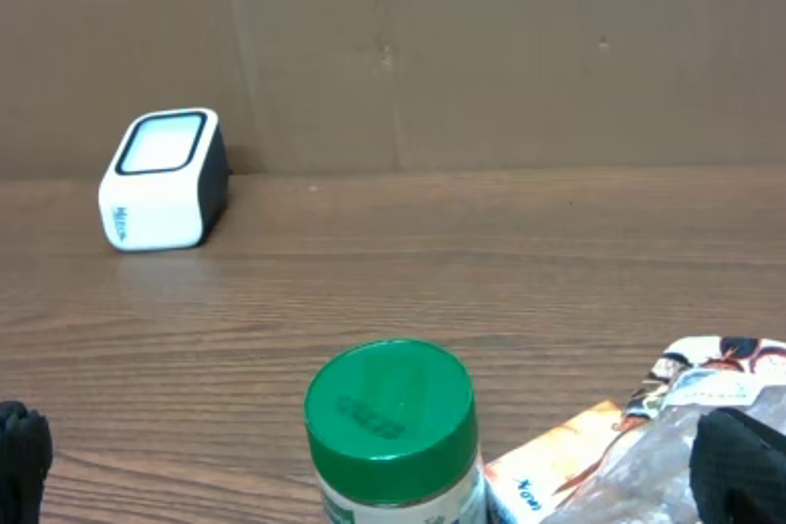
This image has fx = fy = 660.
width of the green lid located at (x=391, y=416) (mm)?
63 millimetres
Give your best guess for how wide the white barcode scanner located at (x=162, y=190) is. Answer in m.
0.111 metres
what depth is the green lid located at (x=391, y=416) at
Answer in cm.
24.2 centimetres
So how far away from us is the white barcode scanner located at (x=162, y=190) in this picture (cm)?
54.9 centimetres
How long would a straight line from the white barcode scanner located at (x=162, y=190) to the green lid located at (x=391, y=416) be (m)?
0.371 metres
